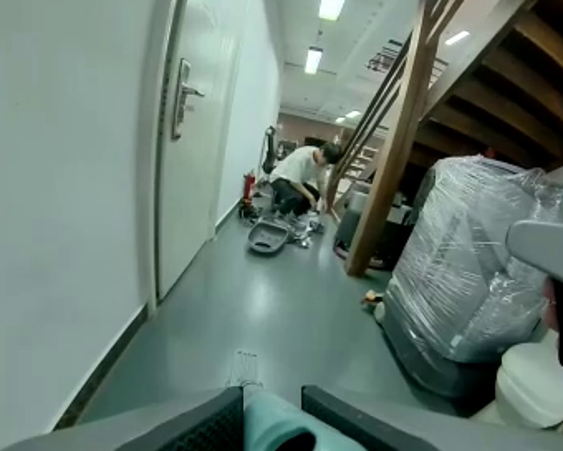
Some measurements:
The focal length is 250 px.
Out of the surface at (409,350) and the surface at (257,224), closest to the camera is the surface at (409,350).
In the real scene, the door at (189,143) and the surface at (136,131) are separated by 1.6 feet, point to point.
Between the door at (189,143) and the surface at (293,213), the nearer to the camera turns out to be the door at (189,143).
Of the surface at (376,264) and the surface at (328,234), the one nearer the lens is the surface at (376,264).
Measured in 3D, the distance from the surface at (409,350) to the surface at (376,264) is 4.2 feet.
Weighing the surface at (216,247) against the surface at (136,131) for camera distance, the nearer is the surface at (136,131).
